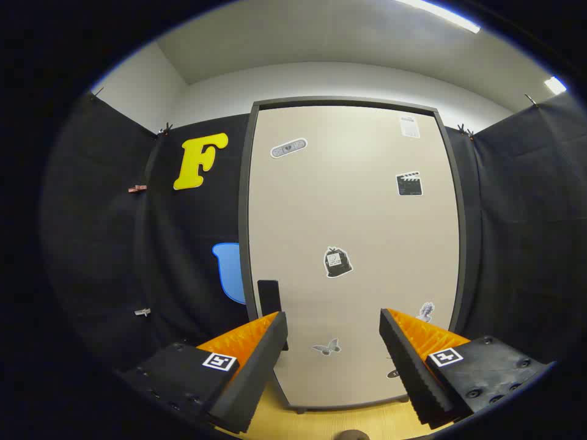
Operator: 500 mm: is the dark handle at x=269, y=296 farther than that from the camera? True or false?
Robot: False
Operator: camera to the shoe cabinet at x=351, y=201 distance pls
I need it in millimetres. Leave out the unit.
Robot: 281
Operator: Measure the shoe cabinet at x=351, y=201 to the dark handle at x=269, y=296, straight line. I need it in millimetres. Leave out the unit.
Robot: 204
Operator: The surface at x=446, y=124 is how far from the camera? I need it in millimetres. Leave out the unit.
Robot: 844
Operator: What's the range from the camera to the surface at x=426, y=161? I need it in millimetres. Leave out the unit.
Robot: 267
